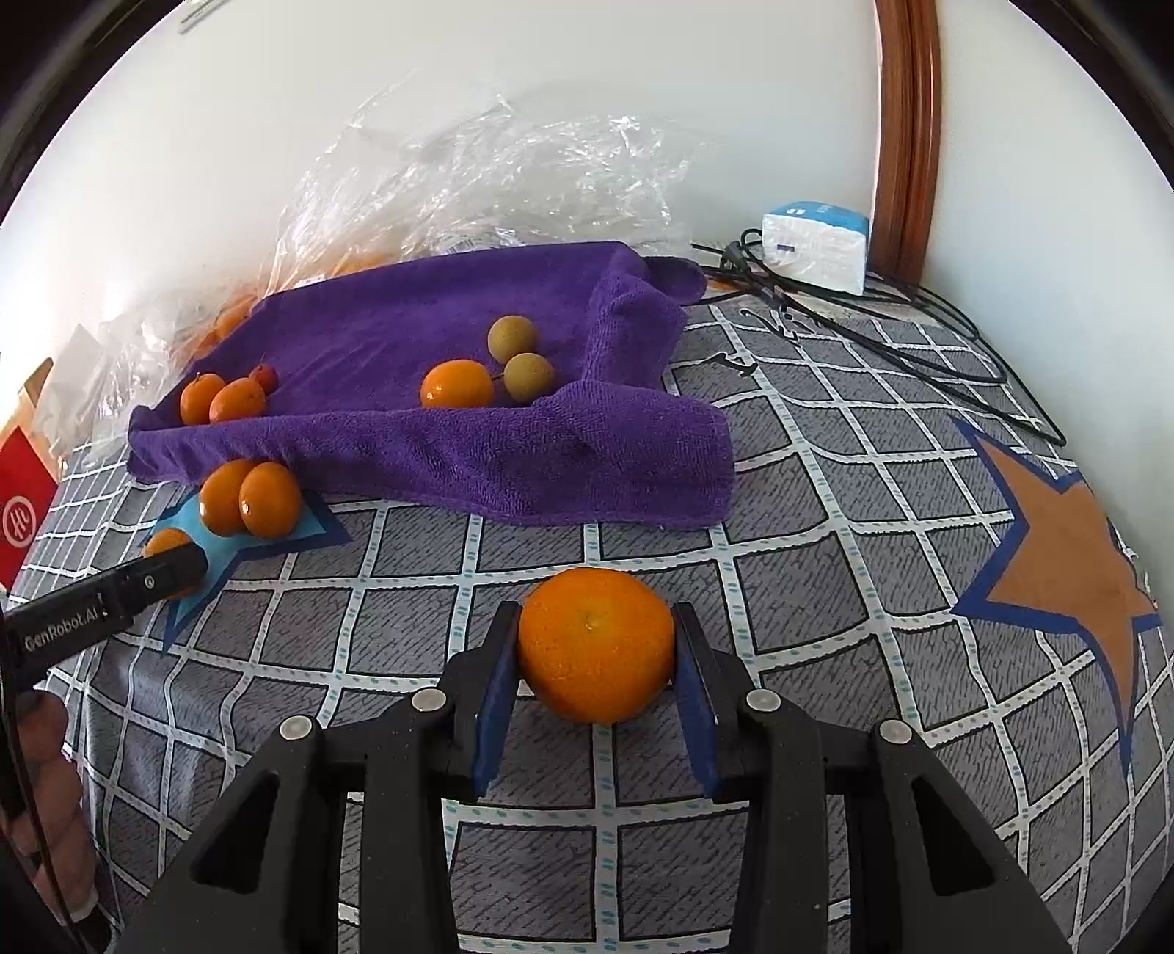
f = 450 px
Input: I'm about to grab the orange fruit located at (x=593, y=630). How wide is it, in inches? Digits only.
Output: 1.4
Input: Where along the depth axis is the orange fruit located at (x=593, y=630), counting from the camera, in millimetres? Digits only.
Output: 98
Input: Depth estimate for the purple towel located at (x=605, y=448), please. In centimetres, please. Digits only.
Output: 14.2
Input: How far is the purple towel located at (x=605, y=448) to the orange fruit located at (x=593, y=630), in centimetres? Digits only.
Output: 6.3
